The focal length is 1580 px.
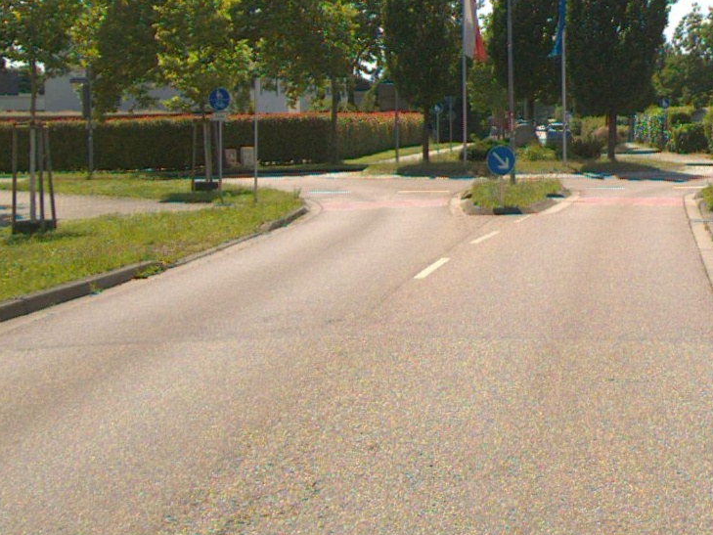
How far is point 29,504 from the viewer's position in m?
7.14

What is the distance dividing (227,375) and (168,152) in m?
69.8

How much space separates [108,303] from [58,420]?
7.21 metres

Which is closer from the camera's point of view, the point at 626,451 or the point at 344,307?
the point at 626,451

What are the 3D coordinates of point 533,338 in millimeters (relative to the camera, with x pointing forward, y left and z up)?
(11974, -1337, -524)

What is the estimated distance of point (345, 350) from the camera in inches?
448

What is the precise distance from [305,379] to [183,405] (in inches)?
40.5

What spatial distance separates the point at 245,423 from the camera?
875cm

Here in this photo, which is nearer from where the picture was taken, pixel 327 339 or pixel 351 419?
pixel 351 419

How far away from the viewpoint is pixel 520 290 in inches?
621

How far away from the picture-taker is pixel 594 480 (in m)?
7.12

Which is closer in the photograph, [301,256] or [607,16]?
[301,256]

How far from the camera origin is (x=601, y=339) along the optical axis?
11.8 metres

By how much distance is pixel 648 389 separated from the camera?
9.66m

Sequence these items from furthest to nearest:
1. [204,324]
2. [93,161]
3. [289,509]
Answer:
[93,161]
[204,324]
[289,509]

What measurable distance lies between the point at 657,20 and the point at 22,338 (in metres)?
45.5

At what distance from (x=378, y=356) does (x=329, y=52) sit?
197 ft

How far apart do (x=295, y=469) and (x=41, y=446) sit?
1.60m

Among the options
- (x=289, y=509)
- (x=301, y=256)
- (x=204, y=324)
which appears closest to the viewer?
(x=289, y=509)

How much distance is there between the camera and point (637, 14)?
5579 centimetres

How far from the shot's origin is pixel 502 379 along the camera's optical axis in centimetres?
1009

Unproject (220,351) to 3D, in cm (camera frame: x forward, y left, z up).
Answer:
(1186, 98, -58)

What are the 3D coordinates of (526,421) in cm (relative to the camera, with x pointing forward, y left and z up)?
(867, -92, -80)
